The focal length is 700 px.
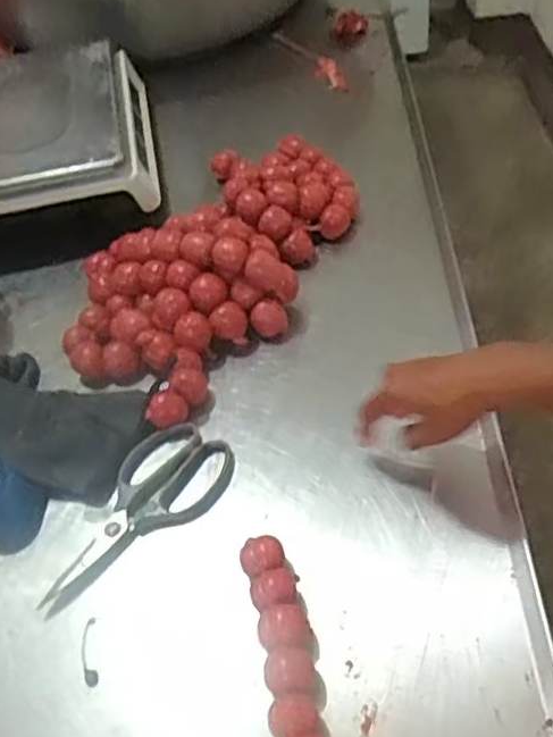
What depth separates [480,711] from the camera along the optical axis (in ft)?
1.540

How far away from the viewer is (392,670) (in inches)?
19.59

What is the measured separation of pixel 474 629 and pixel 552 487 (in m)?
1.023

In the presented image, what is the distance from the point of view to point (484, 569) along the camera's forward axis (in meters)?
0.535

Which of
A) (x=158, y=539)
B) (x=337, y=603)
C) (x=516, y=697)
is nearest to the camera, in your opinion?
(x=516, y=697)

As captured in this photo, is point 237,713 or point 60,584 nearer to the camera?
point 237,713

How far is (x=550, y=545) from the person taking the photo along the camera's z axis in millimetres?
1379

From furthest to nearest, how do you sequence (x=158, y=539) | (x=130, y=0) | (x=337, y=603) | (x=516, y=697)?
(x=130, y=0) → (x=158, y=539) → (x=337, y=603) → (x=516, y=697)

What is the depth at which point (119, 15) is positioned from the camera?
3.716 feet

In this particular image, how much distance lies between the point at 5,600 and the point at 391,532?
12.86 inches

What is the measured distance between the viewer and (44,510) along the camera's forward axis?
636 mm

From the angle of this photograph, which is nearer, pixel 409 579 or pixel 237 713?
pixel 237 713

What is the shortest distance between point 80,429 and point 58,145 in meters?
0.460

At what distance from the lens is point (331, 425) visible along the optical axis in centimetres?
66.5

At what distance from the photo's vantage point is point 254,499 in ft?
2.012

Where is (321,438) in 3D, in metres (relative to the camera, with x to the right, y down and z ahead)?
(0.044, 0.069, 0.656)

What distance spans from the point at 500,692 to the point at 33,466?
0.440 m

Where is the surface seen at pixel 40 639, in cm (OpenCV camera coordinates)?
(-18.7, 21.8, 55.2)

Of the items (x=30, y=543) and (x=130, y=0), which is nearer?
(x=30, y=543)

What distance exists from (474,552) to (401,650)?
0.100 m

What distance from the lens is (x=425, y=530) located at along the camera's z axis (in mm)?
565

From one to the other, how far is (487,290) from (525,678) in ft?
5.393

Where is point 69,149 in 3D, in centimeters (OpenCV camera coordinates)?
(-25.9, -27.3, 95.5)
